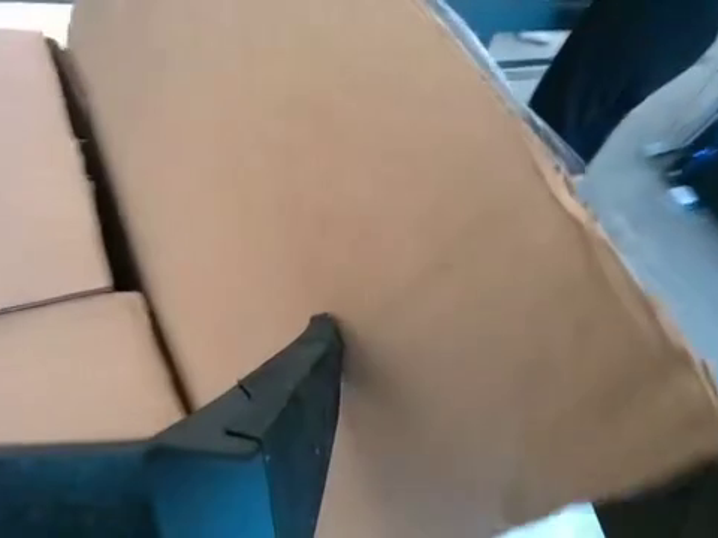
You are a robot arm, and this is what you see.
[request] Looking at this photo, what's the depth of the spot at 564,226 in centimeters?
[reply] Roughly 8.0 cm
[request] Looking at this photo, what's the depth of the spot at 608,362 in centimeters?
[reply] Roughly 7.5 cm
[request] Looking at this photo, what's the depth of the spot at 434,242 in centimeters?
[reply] Roughly 9.9 cm
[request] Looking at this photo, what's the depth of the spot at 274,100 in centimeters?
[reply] Roughly 13.3 cm
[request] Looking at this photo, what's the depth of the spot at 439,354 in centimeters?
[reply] Roughly 9.9 cm
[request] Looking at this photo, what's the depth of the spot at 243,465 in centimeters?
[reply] Roughly 5.4 cm
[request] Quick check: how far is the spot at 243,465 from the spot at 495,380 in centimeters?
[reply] Roughly 5.4 cm
